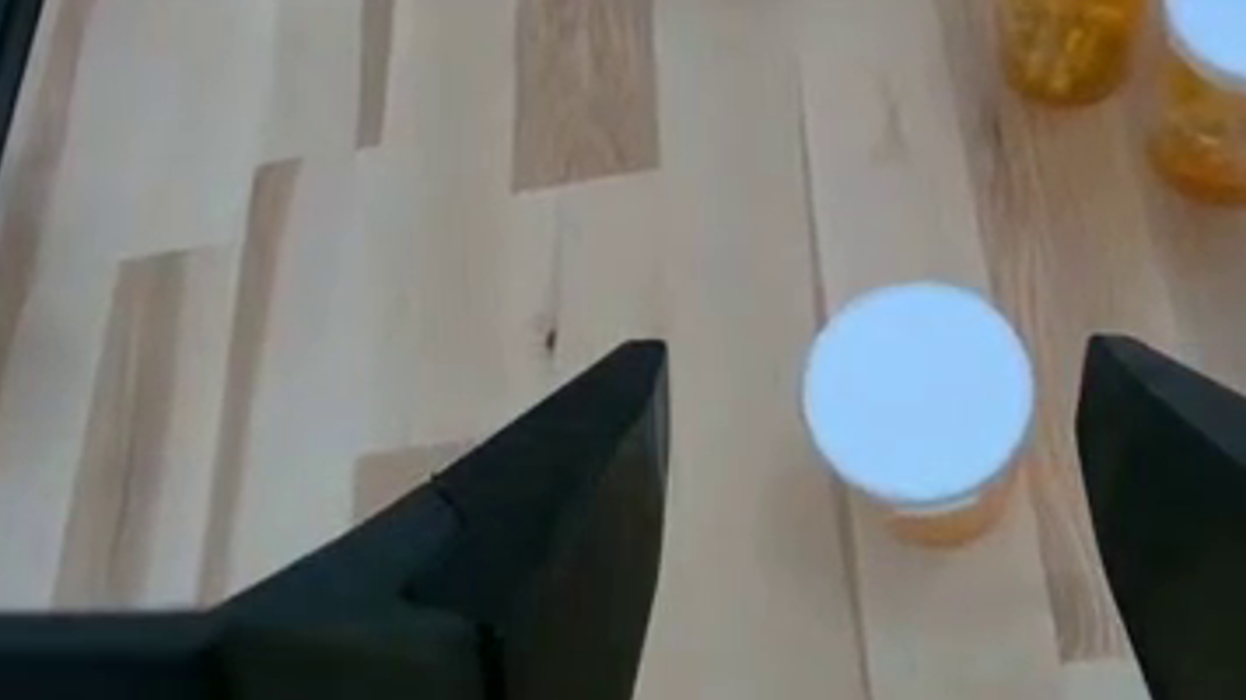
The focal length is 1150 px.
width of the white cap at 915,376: 4.4 centimeters.
